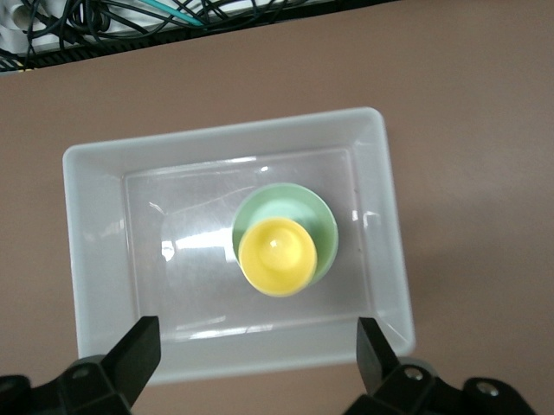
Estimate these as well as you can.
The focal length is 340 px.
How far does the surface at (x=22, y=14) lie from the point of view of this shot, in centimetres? About 44.4 cm
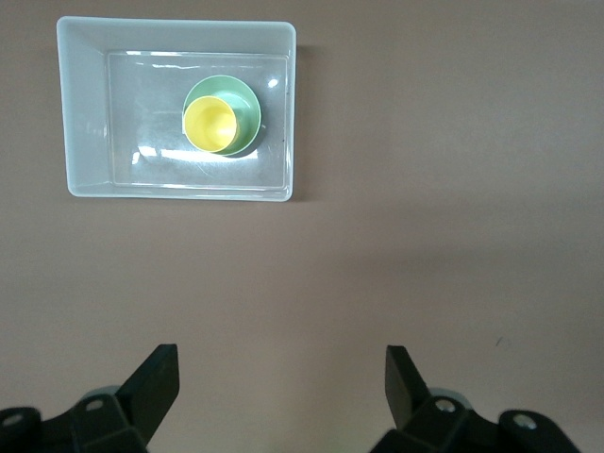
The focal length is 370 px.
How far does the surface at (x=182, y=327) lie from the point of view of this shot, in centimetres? About 64.8 cm
